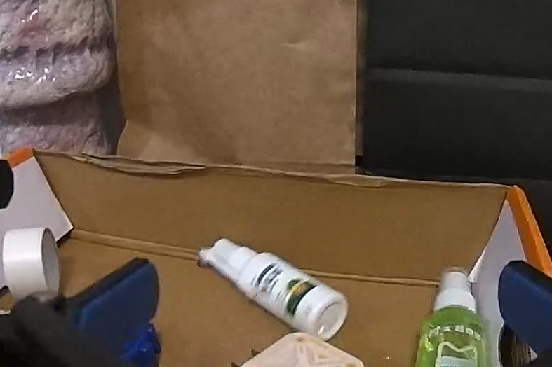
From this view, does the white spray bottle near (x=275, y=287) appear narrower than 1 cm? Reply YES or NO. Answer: NO
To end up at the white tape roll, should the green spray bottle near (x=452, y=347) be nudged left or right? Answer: left
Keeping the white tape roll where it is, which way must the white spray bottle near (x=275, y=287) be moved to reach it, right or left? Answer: left
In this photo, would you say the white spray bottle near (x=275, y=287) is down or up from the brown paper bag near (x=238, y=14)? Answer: down
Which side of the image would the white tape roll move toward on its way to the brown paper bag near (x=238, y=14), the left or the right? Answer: right
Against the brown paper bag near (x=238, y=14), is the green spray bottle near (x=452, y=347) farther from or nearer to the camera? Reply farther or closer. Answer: closer
